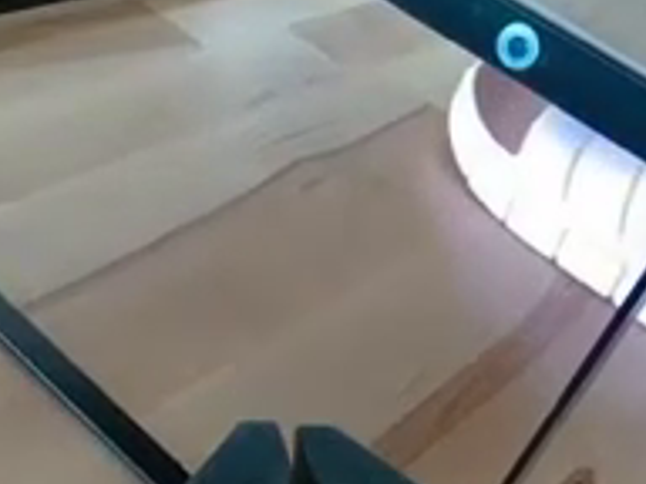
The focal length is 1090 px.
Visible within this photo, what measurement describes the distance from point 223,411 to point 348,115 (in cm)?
18.5

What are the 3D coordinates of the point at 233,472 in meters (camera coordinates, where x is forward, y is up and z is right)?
(0.091, -0.019, -0.008)

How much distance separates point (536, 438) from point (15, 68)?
0.778ft

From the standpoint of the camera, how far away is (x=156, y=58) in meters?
0.451

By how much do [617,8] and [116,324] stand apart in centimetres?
17.2

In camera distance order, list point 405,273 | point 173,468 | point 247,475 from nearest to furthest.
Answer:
point 247,475 < point 173,468 < point 405,273

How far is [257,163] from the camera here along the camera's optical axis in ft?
1.347

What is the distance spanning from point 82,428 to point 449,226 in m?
0.183

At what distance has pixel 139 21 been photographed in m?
0.471

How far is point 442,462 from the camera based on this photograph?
316mm

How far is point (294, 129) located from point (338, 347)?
0.125 meters

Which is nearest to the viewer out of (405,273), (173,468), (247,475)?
(247,475)

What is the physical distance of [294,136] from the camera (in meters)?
0.433

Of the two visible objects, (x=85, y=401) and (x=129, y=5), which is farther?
(x=129, y=5)

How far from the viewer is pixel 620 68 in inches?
7.80

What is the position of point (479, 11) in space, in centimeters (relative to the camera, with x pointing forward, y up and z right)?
(21.1, 4.3, 2.8)

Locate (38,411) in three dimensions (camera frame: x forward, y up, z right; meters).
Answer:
(0.280, -0.045, -0.075)

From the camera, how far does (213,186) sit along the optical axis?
39.1 cm

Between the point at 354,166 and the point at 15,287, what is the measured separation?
157mm

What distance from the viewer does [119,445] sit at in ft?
0.917

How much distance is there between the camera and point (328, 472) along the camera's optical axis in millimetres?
92

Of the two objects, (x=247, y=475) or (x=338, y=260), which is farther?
(x=338, y=260)
